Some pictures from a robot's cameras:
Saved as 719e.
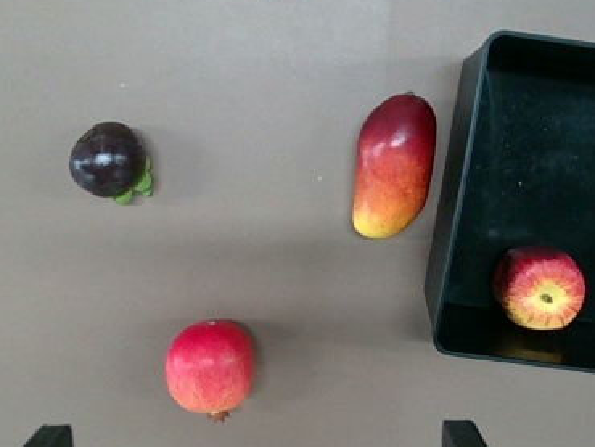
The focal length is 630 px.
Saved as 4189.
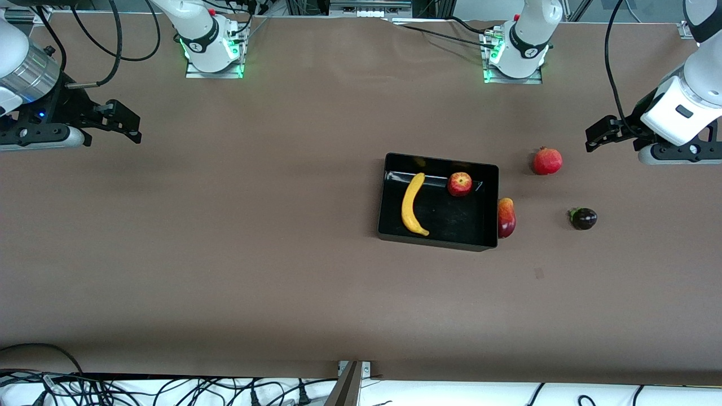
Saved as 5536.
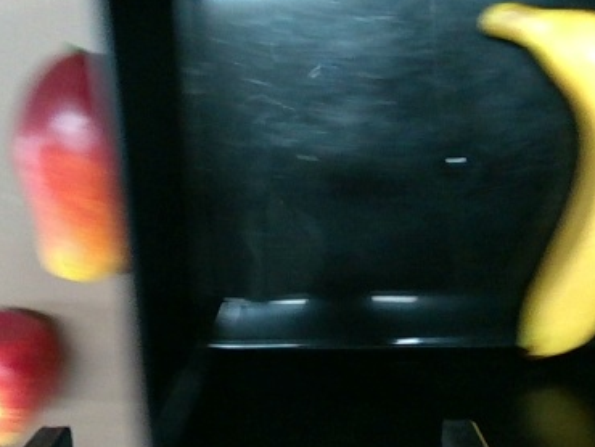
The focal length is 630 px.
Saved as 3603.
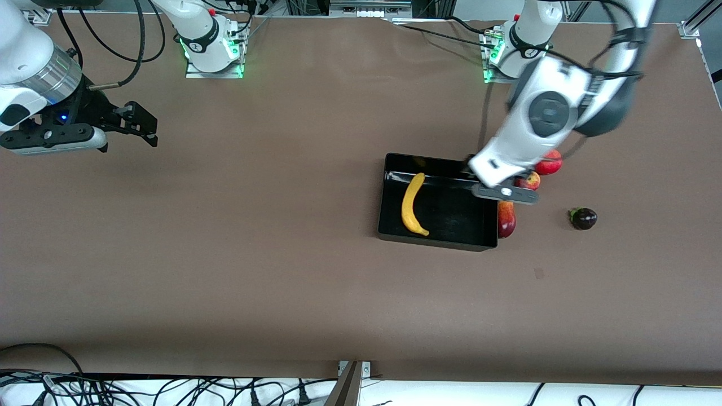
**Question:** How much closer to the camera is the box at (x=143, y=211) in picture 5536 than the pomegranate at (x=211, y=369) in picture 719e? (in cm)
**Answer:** 22.5 cm

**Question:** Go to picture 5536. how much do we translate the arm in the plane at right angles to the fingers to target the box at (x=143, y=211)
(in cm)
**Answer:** 6.2 cm to the left, 4.7 cm up

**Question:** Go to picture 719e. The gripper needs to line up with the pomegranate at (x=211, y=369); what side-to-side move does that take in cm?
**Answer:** 6.4 cm to the left

